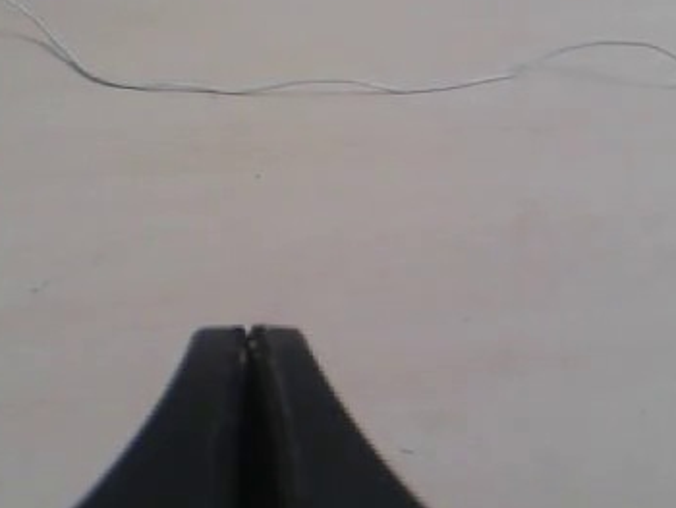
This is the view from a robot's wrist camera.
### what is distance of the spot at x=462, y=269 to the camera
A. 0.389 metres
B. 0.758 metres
A

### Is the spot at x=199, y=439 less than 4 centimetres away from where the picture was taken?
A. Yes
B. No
B

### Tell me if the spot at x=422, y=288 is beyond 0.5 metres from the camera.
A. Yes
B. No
B

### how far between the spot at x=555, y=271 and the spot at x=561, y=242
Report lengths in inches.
0.7 inches

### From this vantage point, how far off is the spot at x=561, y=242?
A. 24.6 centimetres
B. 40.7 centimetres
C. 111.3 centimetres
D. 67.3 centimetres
B

